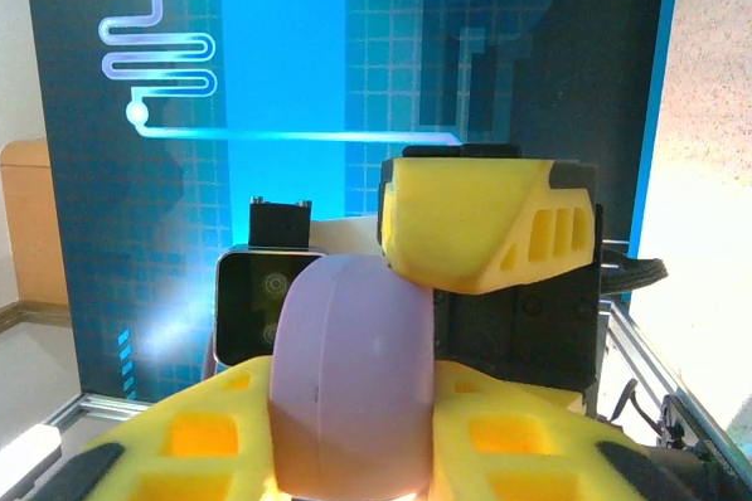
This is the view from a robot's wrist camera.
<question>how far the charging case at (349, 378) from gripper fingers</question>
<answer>Approx. 2.0 cm.</answer>
